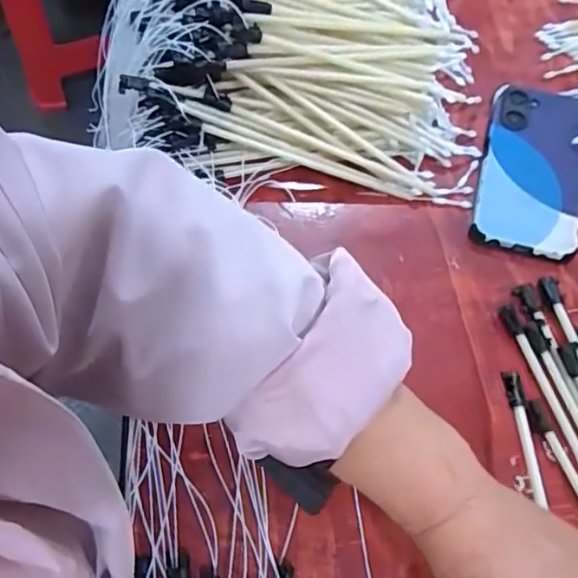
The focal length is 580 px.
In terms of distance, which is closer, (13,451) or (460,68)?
(13,451)

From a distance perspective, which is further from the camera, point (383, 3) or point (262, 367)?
point (383, 3)

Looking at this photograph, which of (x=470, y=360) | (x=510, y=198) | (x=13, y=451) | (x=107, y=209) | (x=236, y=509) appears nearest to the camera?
(x=13, y=451)

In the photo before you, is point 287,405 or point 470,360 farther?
point 470,360

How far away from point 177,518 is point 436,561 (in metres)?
0.167

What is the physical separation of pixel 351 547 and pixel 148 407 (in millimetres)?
173

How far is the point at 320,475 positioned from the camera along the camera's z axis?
32.5cm

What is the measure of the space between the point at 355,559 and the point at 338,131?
0.325 m

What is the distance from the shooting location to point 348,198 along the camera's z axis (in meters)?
0.483

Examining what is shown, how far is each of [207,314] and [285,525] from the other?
18.1 centimetres

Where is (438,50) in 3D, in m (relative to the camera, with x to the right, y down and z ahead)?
(0.119, -0.193, 0.497)

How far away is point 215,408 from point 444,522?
0.118m

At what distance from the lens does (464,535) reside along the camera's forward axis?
0.263 metres

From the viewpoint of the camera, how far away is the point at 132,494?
35.1 centimetres

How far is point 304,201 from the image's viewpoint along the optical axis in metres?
0.482

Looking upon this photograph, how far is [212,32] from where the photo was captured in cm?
43.2

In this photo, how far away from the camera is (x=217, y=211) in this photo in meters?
0.270

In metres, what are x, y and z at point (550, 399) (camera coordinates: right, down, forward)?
(0.178, 0.077, 0.413)

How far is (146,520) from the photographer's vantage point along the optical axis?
0.347m

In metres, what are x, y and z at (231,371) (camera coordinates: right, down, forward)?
(-0.026, 0.038, 0.258)

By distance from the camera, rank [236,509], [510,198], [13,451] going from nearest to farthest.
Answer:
[13,451] < [236,509] < [510,198]

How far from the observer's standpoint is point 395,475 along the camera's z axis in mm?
274

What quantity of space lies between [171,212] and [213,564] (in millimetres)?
221
